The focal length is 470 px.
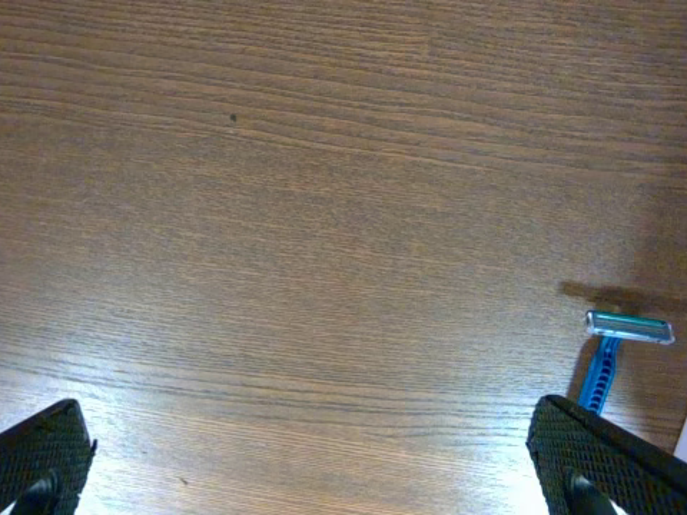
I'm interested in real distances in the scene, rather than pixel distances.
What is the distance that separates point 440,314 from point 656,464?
0.204 m

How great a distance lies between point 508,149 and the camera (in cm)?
24.7

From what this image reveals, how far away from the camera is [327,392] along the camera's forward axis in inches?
11.28

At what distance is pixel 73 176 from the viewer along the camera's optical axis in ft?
0.847

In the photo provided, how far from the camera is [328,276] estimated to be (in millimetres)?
268

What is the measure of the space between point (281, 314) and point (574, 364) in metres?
0.173

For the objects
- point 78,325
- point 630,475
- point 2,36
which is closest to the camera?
point 630,475

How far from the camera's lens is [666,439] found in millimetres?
285

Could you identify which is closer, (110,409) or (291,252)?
(291,252)

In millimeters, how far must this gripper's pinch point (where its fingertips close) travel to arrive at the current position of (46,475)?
48

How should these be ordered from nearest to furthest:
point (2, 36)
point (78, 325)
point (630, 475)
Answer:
point (630, 475), point (2, 36), point (78, 325)

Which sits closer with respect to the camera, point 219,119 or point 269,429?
point 219,119

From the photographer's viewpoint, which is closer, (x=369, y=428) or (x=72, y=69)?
(x=72, y=69)

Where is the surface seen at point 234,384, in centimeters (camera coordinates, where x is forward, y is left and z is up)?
(28.8, 6.9, -8.0)

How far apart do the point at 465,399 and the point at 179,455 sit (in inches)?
7.48

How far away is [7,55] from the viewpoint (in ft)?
0.796

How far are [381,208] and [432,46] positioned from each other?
3.35 inches

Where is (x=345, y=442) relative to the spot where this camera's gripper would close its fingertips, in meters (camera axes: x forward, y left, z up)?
(0.200, -0.008, -0.084)

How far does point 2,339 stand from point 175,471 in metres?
0.143

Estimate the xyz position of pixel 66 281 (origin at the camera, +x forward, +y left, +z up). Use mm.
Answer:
(275, 171, -15)

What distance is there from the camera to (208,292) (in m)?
0.273

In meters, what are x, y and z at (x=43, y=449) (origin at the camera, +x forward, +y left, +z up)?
(0.077, 0.052, -0.033)

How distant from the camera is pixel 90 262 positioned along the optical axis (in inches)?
10.67

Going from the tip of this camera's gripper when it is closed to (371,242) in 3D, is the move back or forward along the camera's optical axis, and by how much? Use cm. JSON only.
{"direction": "forward", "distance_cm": 16.7}

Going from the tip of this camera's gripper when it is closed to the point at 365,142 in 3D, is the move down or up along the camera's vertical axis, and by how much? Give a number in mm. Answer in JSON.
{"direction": "up", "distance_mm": 95}

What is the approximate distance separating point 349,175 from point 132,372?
186 mm

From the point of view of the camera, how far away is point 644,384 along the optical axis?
0.277 m
